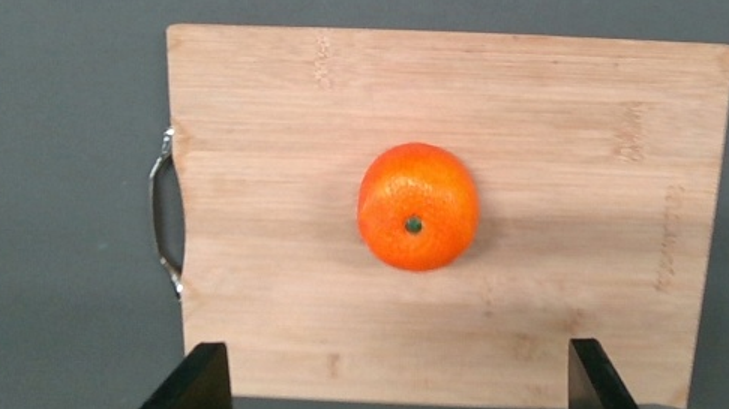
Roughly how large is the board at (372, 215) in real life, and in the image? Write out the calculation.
Actual span: about 32.7 cm
Edge pixels: (184, 208), (712, 228)
Span in the image = sqrt((712 - 184)^2 + (228 - 208)^2) = 528 px
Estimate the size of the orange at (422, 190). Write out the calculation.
Actual span: about 7.0 cm
Edge pixels: (403, 269), (434, 145)
Span in the image = sqrt((434 - 403)^2 + (269 - 145)^2) = 128 px
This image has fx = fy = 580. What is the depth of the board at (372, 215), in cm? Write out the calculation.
Depth = focal length * actual span / span in the image = 580 * 32.7 / 528 = 35.9 cm
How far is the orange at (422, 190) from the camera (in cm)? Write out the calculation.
Depth = focal length * actual span / span in the image = 580 * 7.0 / 128 = 31.7 cm
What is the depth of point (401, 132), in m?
0.35
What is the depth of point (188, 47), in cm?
34.0
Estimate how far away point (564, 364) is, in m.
0.38
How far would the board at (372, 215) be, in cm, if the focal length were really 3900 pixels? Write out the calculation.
Depth = focal length * actual span / span in the image = 3900 * 32.7 / 528 = 241.5 cm
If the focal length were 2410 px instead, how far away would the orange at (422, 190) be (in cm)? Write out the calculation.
Depth = focal length * actual span / span in the image = 2410 * 7.0 / 128 = 131.8 cm
